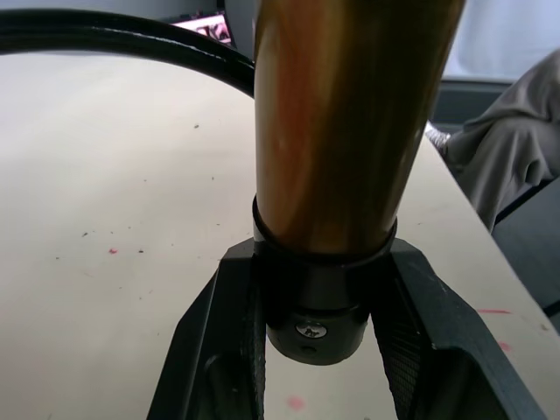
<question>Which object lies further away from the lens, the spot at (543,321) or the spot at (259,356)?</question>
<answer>The spot at (543,321)</answer>
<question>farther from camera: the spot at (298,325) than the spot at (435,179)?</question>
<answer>No</answer>
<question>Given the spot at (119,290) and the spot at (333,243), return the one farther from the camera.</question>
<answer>The spot at (119,290)</answer>
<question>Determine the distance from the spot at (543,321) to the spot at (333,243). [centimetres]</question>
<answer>Approx. 17.4 cm</answer>
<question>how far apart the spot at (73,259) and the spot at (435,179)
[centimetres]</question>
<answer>Approx. 26.6 cm</answer>
